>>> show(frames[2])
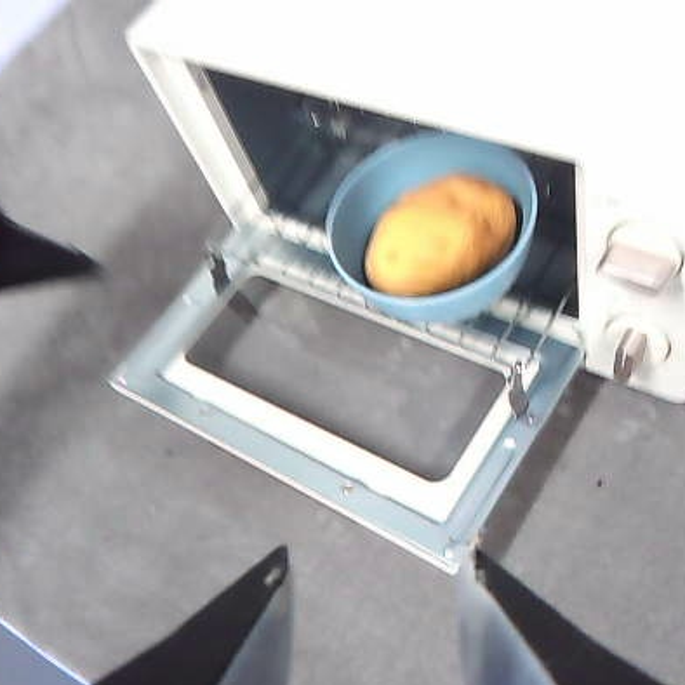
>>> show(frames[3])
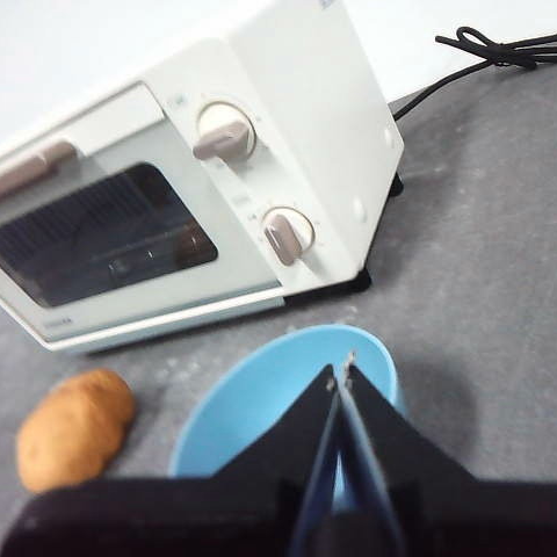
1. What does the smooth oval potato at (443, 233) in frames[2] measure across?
0.063 metres.
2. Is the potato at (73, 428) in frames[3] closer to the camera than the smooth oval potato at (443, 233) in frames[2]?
Yes.
